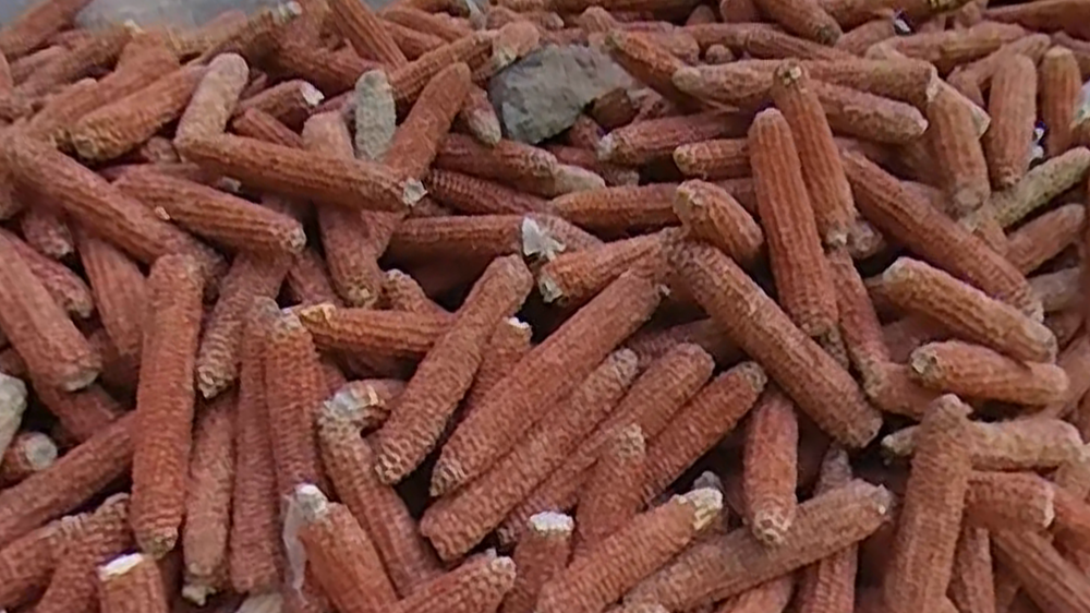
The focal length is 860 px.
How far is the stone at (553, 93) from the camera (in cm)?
68.0
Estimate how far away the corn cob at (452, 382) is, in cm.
51.7
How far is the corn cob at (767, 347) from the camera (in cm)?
52.2
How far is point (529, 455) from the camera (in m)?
0.49
